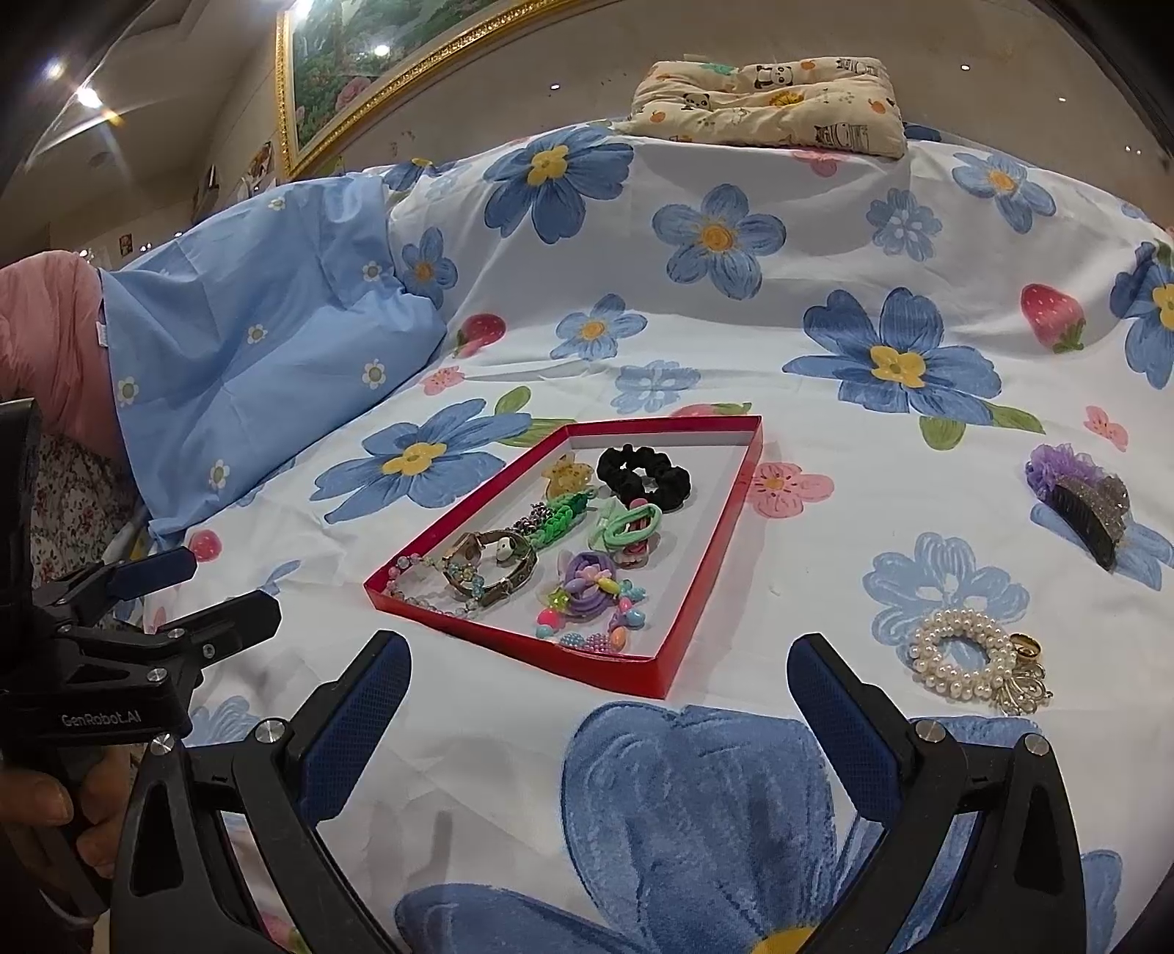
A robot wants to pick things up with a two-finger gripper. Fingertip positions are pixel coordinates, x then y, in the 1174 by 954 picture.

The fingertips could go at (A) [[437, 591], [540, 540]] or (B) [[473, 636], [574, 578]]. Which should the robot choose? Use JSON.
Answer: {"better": "A", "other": "misses"}

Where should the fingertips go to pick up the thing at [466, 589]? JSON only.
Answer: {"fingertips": [[434, 590], [544, 542]]}

